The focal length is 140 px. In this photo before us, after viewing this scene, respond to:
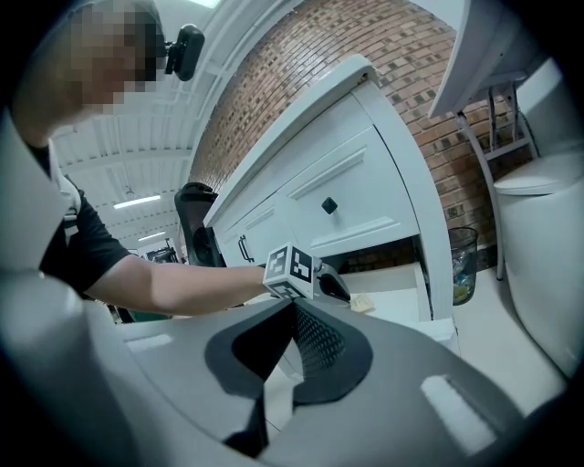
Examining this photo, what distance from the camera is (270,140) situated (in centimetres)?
31.2

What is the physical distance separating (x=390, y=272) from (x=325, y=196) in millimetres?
233

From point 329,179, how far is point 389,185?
12.2cm

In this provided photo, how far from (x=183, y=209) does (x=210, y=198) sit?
0.25 meters

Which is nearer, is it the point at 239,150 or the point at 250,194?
the point at 250,194

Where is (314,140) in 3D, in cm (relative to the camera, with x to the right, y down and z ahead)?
(4.8, -21.1, 27.9)

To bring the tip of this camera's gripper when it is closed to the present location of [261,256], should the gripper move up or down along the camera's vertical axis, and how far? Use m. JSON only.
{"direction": "down", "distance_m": 0.045}

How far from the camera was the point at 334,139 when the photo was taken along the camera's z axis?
0.826 ft

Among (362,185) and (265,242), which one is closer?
(362,185)

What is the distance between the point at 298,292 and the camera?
0.698 feet

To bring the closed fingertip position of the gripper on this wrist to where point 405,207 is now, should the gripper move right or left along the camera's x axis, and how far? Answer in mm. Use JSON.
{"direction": "right", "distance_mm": 210}

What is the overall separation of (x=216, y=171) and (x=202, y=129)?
0.94 metres

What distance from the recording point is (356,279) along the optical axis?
1.095 feet

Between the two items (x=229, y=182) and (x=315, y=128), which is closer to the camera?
(x=315, y=128)

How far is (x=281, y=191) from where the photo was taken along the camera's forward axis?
1.248 ft

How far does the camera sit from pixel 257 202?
461mm

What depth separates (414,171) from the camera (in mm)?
182

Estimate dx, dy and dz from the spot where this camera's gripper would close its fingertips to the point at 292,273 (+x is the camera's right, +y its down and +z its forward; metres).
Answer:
(0.005, 0.011, 0.102)

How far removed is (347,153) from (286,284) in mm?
269

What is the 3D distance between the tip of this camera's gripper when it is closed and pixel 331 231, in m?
0.24

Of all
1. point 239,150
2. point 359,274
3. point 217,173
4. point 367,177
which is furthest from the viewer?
point 217,173

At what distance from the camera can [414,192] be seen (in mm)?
192

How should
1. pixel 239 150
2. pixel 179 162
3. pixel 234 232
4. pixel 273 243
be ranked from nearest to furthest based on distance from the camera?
pixel 273 243, pixel 234 232, pixel 239 150, pixel 179 162

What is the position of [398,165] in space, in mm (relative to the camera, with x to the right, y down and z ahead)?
(186, -118, 196)

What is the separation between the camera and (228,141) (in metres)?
1.25

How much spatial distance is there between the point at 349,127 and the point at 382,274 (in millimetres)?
332

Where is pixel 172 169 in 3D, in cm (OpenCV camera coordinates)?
(-284.8, -148.9, 247.1)
